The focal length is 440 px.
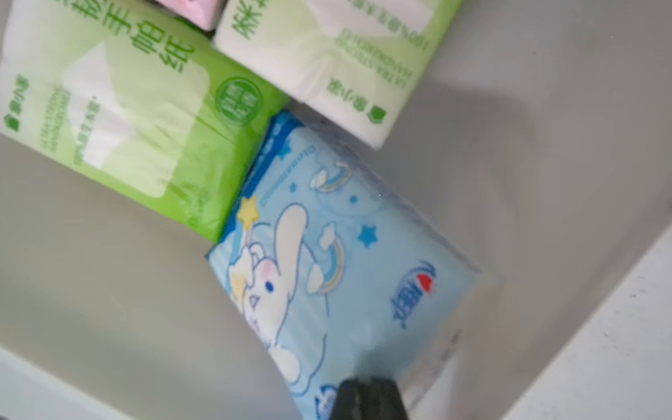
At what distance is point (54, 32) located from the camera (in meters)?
0.114

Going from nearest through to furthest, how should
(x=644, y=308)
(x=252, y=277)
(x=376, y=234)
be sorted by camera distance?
(x=376, y=234)
(x=252, y=277)
(x=644, y=308)

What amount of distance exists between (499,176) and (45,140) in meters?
0.138

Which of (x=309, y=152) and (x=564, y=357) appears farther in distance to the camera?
(x=564, y=357)

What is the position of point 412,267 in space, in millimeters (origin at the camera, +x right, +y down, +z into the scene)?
(17, 11, 98)

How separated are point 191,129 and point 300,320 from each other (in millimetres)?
58

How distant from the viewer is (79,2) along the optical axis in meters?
0.111

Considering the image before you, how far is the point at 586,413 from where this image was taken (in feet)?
0.582

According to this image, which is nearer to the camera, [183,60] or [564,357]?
[183,60]

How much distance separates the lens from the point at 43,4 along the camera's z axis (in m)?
0.112

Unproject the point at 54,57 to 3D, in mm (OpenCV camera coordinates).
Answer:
(-76, -39, 117)

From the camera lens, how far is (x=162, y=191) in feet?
0.432

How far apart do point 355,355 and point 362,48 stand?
67mm

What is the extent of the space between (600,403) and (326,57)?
0.537 ft

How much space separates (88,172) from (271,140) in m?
0.054

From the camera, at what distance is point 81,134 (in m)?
0.125

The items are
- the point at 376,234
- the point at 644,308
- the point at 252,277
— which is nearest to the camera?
the point at 376,234

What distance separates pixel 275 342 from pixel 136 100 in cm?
7.2

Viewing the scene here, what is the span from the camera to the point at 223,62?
11.6 centimetres

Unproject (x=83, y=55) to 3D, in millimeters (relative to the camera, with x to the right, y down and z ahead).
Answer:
(-68, -39, 116)

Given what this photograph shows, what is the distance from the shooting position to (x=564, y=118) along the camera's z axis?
0.130m

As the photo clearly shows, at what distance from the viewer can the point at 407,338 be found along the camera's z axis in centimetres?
9.8
